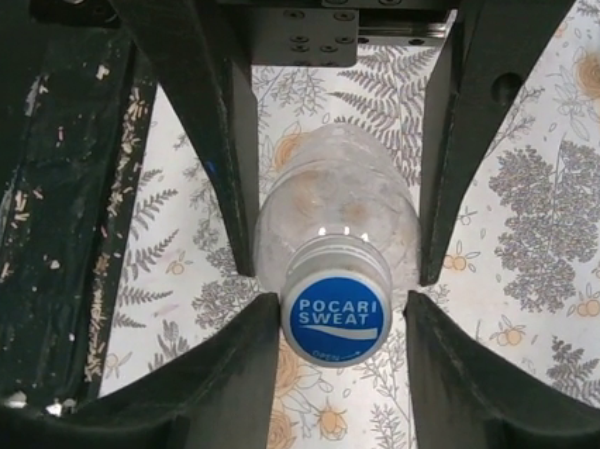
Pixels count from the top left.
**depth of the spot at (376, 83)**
I'd estimate 0.414 meters.

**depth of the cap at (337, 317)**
I'd estimate 0.144 meters.

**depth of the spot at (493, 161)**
I'd estimate 0.393 meters.

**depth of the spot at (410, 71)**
I'd estimate 0.415 meters.

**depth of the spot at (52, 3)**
I'd estimate 0.447 meters.

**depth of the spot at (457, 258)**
I'd estimate 0.376 meters.

